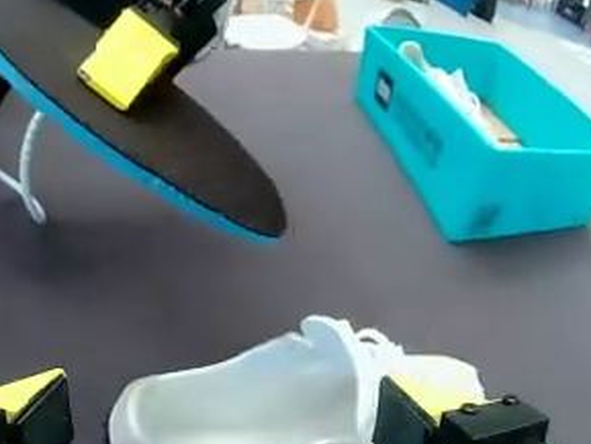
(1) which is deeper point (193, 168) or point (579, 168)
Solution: Point (579, 168), it's more distant.
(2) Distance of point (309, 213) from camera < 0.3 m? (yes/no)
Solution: No
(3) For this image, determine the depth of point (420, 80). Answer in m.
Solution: About 0.534 m from the camera.
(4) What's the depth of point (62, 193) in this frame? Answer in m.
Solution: I'd say 0.486 m.
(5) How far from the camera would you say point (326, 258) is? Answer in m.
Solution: Roughly 0.466 m.
